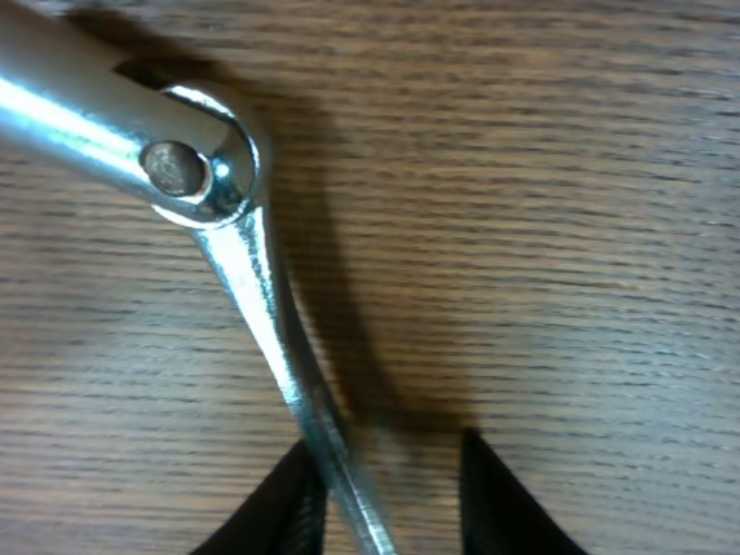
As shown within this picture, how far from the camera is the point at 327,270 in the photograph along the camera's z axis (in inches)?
3.12

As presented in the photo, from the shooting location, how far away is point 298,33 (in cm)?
6.5

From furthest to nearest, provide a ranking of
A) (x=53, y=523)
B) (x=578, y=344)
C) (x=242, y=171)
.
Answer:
(x=53, y=523) > (x=578, y=344) > (x=242, y=171)

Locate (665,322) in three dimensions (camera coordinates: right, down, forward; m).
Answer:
(0.049, 0.008, 0.080)

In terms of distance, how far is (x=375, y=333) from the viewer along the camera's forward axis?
8.4cm

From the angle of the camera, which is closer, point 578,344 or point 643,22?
point 643,22

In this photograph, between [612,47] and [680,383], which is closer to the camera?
[612,47]

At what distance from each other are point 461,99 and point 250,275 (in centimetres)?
3.9

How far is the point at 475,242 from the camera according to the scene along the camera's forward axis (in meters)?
0.076

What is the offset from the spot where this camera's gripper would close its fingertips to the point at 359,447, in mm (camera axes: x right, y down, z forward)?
(-6, -2, 0)

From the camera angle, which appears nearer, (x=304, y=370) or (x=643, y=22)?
(x=643, y=22)

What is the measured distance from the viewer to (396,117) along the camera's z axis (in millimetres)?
69

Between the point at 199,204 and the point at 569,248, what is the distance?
5.3 centimetres

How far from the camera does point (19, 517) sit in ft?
0.354

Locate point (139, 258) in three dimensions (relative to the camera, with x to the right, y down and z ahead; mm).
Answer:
(-36, -3, 80)

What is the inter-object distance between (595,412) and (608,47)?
6.1 cm

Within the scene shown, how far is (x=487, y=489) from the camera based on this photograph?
7.0cm

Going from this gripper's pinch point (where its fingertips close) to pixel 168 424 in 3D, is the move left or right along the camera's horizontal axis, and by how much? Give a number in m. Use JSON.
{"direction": "left", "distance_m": 0.042}

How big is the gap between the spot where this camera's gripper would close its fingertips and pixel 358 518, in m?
0.014

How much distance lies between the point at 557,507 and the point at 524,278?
5.4 centimetres

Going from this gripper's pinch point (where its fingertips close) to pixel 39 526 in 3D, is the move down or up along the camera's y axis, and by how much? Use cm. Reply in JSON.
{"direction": "down", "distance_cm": 1.8}

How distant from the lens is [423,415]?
91 mm

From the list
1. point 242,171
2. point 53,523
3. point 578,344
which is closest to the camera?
point 242,171

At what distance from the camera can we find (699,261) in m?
0.075

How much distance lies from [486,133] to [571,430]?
5.7cm

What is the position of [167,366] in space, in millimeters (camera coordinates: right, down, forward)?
(-35, 15, 89)
